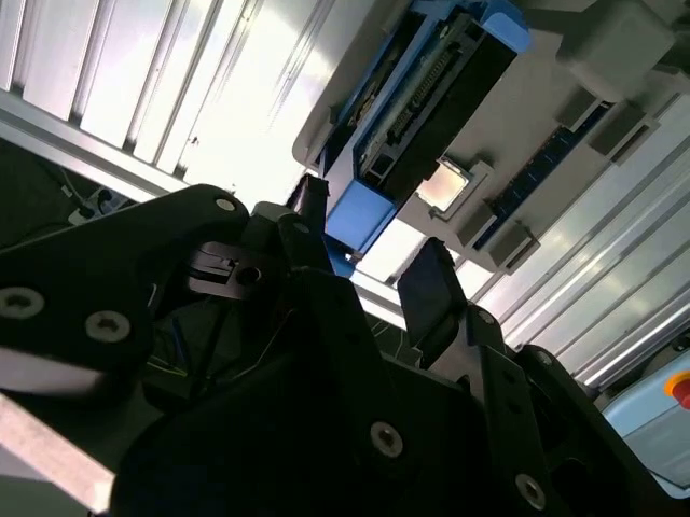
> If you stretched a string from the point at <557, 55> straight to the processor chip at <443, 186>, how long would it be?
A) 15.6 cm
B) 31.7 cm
A)
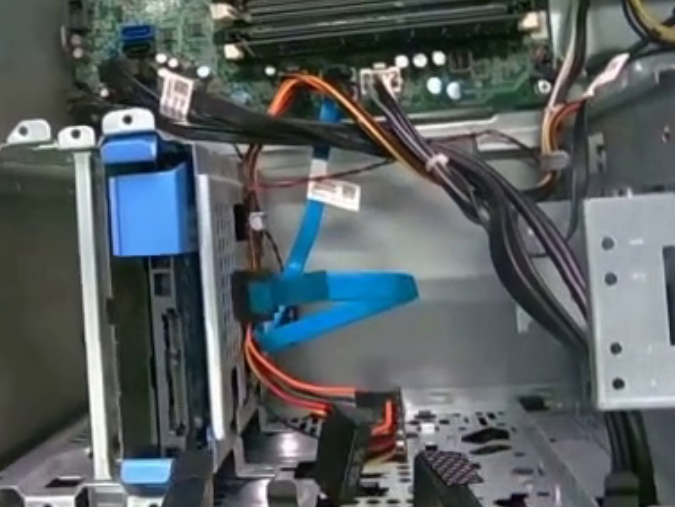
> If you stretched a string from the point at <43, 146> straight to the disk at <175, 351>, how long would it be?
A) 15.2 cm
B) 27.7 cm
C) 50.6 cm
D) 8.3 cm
D)
